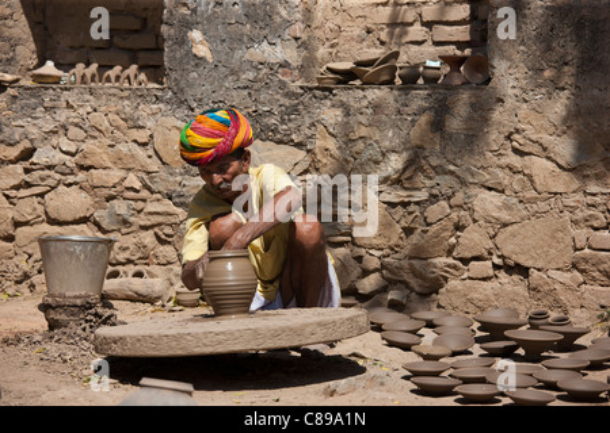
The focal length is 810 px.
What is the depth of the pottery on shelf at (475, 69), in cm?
546.5
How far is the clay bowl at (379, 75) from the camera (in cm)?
540.2
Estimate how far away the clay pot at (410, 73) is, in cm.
545.7
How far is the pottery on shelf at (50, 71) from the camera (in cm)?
586.3
